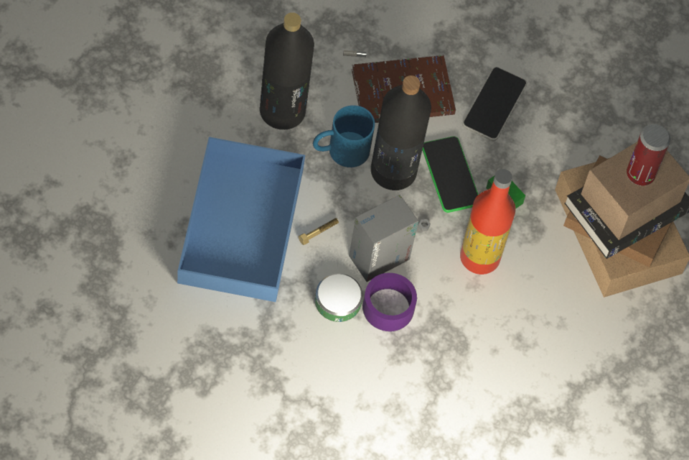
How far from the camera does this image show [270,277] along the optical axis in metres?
4.07

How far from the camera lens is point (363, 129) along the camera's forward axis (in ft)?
13.79

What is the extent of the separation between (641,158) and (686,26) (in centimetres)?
60.3

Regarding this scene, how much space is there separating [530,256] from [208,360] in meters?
0.63

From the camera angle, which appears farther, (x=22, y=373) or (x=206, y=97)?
(x=206, y=97)

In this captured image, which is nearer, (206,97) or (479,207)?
(479,207)

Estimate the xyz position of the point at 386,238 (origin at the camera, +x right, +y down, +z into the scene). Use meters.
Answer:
(0.074, 0.016, 3.966)

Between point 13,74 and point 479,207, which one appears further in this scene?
point 13,74

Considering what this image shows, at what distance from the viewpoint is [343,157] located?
4.17 metres

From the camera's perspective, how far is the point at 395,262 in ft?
13.40

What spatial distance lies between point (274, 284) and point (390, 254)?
8.65 inches

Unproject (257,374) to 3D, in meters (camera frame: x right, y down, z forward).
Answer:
(-0.155, 0.257, 3.983)

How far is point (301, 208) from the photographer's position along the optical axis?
414.8cm

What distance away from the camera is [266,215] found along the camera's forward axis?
13.553ft

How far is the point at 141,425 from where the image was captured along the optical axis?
3.92 meters

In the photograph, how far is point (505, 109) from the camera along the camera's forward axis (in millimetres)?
4274

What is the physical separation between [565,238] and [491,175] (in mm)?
186
